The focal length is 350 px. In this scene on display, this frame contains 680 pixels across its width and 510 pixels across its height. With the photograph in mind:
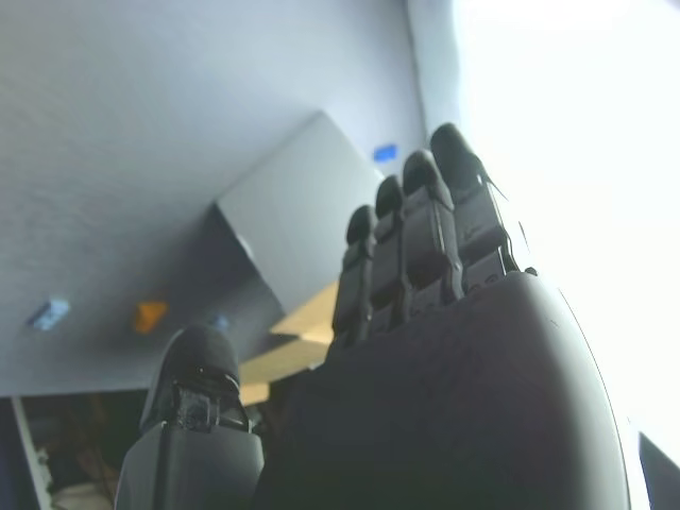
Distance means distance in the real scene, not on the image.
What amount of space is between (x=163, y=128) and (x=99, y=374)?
1.238ft

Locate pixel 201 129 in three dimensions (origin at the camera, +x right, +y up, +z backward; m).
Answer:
(-0.132, 0.115, -0.283)

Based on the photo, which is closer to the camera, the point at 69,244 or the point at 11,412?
the point at 69,244

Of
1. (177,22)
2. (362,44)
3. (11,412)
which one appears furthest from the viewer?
(11,412)

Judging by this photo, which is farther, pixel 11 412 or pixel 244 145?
pixel 11 412

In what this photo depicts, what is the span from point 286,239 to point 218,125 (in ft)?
0.35

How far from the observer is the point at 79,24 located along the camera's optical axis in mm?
190

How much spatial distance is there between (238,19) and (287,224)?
0.505ft

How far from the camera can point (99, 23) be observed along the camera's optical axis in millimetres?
196

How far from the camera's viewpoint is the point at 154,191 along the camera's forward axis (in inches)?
11.91

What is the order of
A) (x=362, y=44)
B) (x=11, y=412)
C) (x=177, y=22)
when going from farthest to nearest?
(x=11, y=412) → (x=362, y=44) → (x=177, y=22)

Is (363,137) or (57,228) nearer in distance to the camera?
(57,228)

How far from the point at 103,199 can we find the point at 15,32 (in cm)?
12.6

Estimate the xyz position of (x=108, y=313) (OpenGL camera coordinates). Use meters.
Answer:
(-0.284, -0.048, -0.388)

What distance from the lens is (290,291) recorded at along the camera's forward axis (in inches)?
11.74

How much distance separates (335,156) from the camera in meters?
0.32

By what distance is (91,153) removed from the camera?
247mm

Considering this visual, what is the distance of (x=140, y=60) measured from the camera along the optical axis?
22.2 cm

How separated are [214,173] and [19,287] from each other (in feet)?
0.63

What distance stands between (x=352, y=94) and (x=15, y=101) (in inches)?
10.14

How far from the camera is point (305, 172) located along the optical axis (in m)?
0.33

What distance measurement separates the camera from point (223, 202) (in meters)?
0.34

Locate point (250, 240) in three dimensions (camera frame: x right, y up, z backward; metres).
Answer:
(-0.105, 0.028, -0.323)
